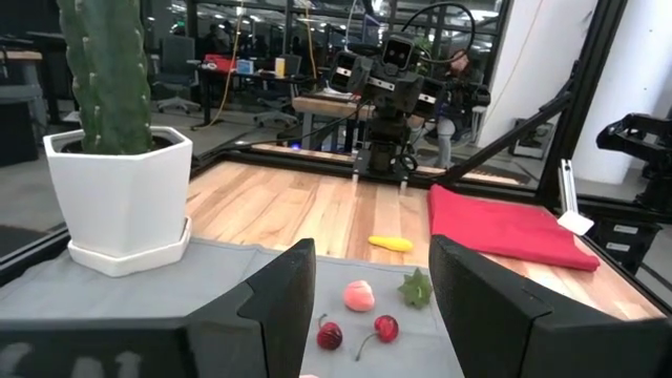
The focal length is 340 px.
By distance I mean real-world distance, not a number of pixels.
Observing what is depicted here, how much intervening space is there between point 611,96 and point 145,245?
4.399 m

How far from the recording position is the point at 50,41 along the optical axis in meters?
3.366

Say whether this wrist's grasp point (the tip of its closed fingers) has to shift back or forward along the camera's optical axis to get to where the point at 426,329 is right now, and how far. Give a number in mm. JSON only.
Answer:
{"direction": "forward", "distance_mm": 238}

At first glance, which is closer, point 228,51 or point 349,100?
point 349,100

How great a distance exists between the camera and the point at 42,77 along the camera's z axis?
330.1 centimetres

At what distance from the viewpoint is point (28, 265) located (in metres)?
0.359

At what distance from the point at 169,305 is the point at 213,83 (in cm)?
473.5

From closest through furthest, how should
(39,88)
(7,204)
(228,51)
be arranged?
(7,204), (39,88), (228,51)

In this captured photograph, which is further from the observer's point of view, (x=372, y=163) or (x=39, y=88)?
(x=39, y=88)

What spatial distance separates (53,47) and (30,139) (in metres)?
1.143

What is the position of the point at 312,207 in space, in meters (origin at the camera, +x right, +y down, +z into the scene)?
(-0.048, 0.026, 0.605)

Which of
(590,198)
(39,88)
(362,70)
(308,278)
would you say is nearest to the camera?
(308,278)

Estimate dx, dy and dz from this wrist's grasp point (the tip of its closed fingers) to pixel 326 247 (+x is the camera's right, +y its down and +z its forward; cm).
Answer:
(-2.9, 5.8, 37.1)

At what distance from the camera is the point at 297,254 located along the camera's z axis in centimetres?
9.1

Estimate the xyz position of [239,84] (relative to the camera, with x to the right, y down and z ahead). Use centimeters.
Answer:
(-132.2, -143.7, 450.8)

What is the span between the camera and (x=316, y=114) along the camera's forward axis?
221.3cm

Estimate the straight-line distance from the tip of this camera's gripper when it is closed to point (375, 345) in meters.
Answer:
0.246

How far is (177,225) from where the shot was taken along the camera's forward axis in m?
0.398

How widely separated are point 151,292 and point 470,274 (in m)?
0.364

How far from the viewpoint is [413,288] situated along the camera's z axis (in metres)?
0.375

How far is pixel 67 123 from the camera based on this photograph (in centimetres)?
356.5

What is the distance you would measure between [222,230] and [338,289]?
203mm

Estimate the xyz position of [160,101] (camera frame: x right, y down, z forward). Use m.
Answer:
(-2.638, -1.344, 4.972)

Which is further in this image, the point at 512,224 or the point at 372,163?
the point at 372,163

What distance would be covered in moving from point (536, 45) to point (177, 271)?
4.645m

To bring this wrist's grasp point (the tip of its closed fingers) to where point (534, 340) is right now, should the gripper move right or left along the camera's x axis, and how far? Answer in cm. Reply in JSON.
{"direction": "right", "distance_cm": 2.3}

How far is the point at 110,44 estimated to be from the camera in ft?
1.043
